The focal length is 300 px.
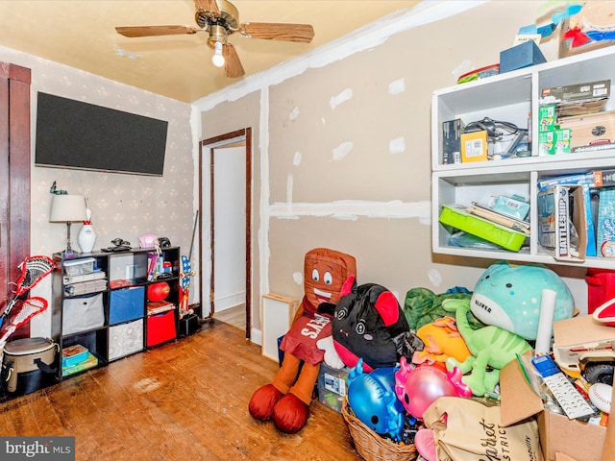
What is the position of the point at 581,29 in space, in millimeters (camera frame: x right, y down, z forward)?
(1127, -827, 1244)

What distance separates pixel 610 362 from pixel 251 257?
2.62 meters

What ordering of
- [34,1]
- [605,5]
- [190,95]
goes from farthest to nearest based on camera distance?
1. [190,95]
2. [34,1]
3. [605,5]

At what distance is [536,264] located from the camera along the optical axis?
1.55 meters

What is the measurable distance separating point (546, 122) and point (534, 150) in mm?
123

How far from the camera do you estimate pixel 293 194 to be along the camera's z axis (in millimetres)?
2729

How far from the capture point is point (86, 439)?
1.75m

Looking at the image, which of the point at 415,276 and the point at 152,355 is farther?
the point at 152,355

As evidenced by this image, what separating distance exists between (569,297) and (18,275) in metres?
3.66

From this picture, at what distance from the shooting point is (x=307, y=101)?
8.46 feet

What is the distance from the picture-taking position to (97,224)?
288 centimetres

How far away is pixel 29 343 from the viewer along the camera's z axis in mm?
2328

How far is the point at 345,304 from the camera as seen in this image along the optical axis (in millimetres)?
1863

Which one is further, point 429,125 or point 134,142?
point 134,142

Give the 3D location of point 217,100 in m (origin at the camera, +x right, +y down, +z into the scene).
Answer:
(-1.00, -1.45, 3.37)

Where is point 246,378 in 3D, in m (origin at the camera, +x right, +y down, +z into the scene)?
(-0.48, 1.17, 2.39)

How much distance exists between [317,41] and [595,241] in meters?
2.13

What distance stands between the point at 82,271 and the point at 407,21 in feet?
10.3

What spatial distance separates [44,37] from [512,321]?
347 centimetres

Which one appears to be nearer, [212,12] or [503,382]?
[503,382]

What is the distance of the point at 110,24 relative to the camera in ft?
6.78

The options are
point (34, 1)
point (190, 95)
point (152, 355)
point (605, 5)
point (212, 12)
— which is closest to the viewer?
point (605, 5)

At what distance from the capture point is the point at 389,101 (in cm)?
210
